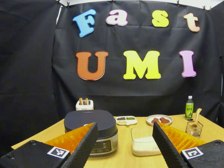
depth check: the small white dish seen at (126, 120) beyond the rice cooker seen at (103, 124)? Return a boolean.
true
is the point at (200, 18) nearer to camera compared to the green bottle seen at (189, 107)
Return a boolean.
false
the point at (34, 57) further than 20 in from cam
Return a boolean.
true
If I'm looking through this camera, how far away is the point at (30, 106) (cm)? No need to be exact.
83 cm
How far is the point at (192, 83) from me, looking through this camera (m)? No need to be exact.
0.90 m
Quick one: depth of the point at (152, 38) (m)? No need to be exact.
0.93 m
